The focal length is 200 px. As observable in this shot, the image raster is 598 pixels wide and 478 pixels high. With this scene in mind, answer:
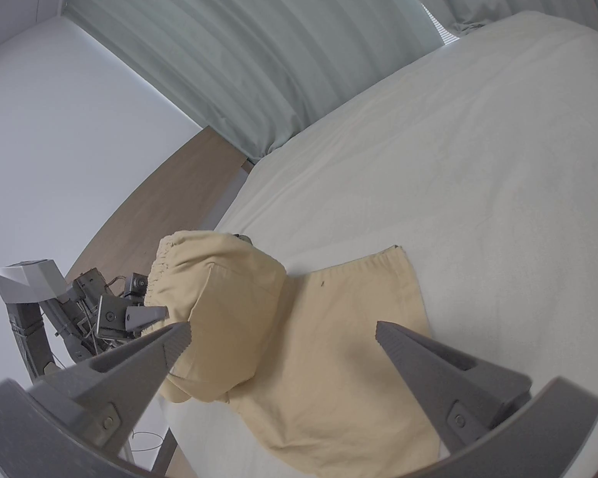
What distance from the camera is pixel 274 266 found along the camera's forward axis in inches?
10.75

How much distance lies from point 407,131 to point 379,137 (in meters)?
0.085

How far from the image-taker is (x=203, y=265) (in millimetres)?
201

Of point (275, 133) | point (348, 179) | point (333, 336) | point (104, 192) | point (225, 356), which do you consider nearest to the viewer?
point (225, 356)

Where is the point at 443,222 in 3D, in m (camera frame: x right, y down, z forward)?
(0.190, -0.019, 0.231)

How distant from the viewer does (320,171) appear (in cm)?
59.0

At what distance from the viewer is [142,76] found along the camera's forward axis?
2.958 feet

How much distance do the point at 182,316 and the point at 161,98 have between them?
65.89 inches

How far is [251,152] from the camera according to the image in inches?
54.23

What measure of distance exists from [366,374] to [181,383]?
197 mm

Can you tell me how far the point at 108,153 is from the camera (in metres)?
0.773

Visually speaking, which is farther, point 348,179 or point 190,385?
point 348,179

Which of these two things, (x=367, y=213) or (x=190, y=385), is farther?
(x=367, y=213)

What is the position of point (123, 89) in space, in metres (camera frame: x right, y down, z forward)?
(-1.207, -1.027, 0.845)

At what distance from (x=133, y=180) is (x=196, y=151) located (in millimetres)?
457

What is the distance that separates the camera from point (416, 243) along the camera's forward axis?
0.246 meters

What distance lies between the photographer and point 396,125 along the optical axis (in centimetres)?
44.7

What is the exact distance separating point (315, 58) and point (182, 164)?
3.227 ft

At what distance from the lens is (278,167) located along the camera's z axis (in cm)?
94.7

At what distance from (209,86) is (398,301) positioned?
149.6 cm

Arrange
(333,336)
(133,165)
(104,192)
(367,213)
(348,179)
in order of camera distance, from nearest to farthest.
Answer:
(333,336) → (367,213) → (348,179) → (104,192) → (133,165)

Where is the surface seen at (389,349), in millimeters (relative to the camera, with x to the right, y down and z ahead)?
(44, 53, 86)

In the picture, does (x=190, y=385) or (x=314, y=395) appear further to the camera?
(x=314, y=395)
